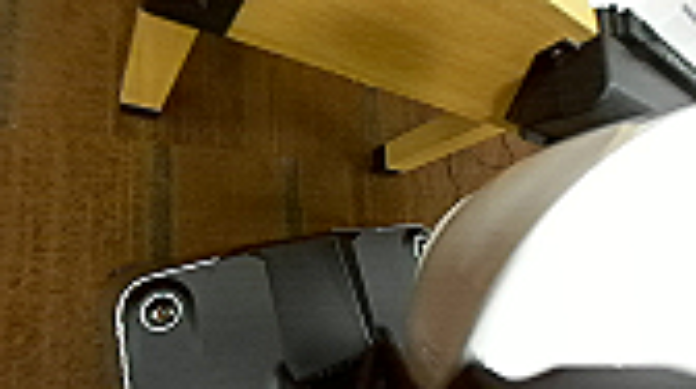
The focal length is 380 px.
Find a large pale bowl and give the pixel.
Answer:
[582, 258]

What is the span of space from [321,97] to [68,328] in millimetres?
823

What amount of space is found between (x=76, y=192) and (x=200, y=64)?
1.365ft

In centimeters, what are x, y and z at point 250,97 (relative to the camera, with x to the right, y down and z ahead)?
(-25.9, -26.1, 100.3)

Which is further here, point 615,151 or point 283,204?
point 283,204

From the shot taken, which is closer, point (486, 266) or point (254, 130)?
point (486, 266)

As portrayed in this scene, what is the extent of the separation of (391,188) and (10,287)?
934 mm

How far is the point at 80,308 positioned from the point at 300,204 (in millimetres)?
520

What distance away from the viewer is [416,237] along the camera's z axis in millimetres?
849

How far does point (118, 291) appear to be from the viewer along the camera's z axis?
0.565 meters

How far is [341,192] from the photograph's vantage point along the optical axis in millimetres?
1096

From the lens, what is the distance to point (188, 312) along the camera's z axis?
56.9cm

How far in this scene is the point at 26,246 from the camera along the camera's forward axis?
0.699 meters

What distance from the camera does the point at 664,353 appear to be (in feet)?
0.449

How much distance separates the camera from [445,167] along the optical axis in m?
1.372

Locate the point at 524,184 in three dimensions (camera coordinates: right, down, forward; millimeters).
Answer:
(59, -4, 125)

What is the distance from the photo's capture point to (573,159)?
11.9 centimetres

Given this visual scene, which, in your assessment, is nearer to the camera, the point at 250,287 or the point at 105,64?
the point at 250,287
